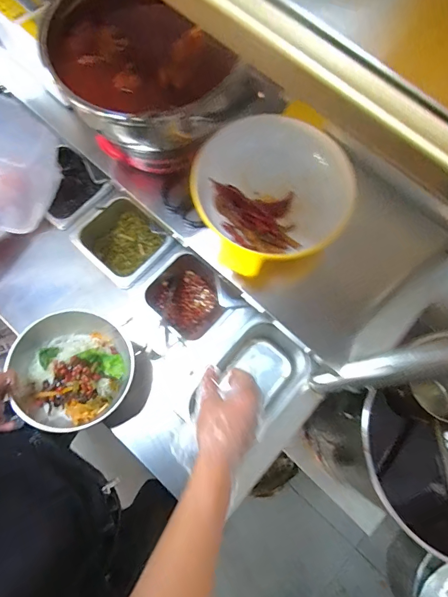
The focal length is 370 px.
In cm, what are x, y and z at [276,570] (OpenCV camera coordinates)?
(18.2, 94.8, 129.5)

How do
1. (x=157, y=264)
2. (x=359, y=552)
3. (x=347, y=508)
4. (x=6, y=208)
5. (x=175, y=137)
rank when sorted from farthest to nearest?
(x=359, y=552)
(x=347, y=508)
(x=157, y=264)
(x=6, y=208)
(x=175, y=137)

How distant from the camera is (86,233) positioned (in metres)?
0.823

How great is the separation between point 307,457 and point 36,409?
71.2 centimetres

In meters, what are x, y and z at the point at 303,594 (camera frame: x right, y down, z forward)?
(0.266, 0.995, 1.247)

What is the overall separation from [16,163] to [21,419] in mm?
390

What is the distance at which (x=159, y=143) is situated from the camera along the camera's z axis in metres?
0.497

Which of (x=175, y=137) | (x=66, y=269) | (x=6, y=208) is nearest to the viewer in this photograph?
(x=175, y=137)

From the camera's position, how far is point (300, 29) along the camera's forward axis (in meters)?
0.156

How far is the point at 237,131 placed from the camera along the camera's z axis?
50.9cm

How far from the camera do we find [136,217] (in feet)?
2.708

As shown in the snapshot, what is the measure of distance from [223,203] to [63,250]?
0.508 metres

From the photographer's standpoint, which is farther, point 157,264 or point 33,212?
point 157,264

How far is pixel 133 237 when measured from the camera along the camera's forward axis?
83.8 cm

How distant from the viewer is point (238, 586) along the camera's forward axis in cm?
130.1

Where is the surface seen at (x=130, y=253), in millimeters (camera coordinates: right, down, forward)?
(-211, -103, 841)

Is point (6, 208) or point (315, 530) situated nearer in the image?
point (6, 208)

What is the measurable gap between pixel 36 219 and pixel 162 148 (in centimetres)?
27.3

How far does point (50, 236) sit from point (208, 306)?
38.7 cm

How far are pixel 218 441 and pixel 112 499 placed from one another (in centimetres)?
19.6

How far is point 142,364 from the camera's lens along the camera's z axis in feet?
2.513

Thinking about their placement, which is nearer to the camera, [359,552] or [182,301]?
[182,301]

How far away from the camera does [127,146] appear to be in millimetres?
511
